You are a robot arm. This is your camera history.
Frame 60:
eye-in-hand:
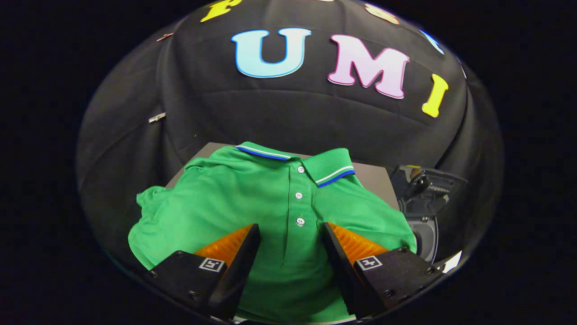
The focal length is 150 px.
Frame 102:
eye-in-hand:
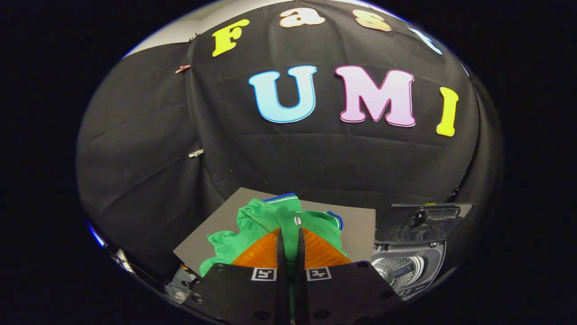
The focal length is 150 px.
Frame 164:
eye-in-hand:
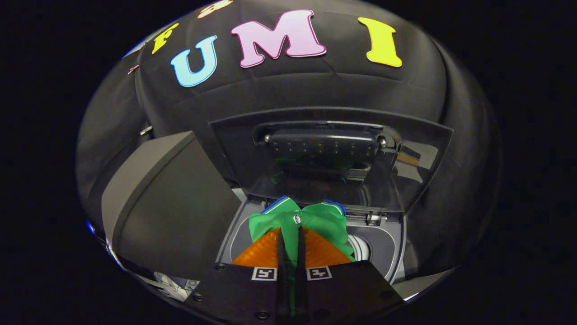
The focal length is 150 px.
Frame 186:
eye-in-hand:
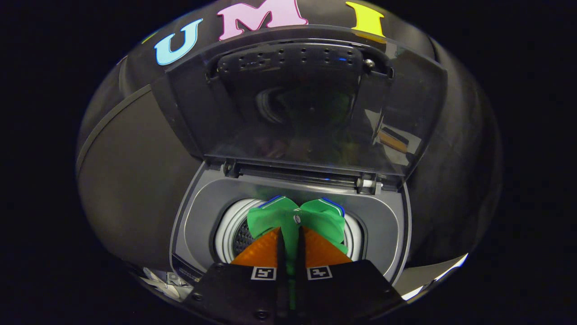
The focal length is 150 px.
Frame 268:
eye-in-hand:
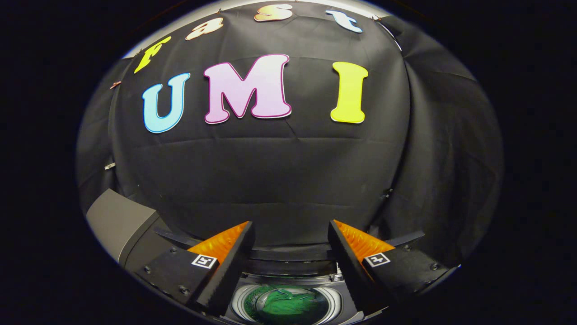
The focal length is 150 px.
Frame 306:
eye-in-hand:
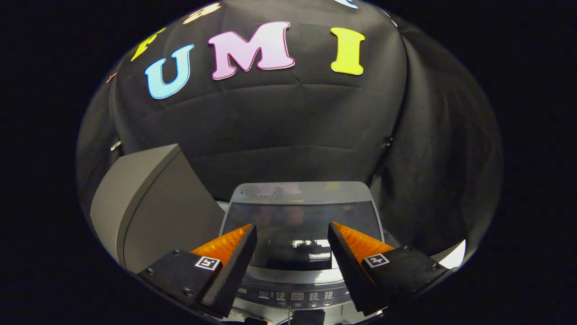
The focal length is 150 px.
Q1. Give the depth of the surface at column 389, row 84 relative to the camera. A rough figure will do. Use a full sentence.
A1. The camera depth at the surface at column 389, row 84 is 52 centimeters.

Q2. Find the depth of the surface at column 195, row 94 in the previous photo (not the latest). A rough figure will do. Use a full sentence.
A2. The camera depth at the surface at column 195, row 94 in the previous photo (not the latest) is 47 centimeters.

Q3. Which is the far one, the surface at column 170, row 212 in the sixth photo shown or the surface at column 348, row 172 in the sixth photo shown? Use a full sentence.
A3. Of the pair the surface at column 170, row 212 in the sixth photo shown and the surface at column 348, row 172 in the sixth photo shown, the one farther out is the surface at column 348, row 172 in the sixth photo shown.

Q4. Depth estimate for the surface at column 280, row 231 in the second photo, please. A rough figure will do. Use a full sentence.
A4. The z-distance from the camera to the surface at column 280, row 231 in the second photo is 12 centimeters.

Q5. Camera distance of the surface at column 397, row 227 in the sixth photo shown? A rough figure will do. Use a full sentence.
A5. The distance from the camera to the surface at column 397, row 227 in the sixth photo shown is 71 centimeters.

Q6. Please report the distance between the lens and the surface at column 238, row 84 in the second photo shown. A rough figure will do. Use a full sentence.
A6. From where the picture was taken, the surface at column 238, row 84 in the second photo shown is about 64 centimeters away.

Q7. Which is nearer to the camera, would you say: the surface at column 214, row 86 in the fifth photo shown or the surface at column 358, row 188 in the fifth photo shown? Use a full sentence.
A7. Comparing the surface at column 214, row 86 in the fifth photo shown with the surface at column 358, row 188 in the fifth photo shown, the nearer to the camera is the surface at column 214, row 86 in the fifth photo shown.

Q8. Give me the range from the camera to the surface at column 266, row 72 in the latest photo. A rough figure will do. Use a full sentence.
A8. The camera depth at the surface at column 266, row 72 in the latest photo is 50 centimeters.

